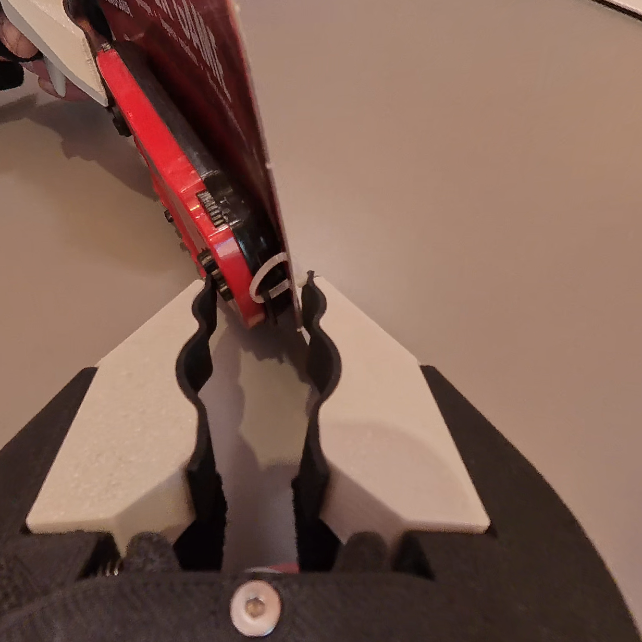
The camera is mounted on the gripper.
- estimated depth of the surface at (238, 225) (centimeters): 13
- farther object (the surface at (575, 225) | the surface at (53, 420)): surface at (575, 225)
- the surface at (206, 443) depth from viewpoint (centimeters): 7
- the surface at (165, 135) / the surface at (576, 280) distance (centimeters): 17
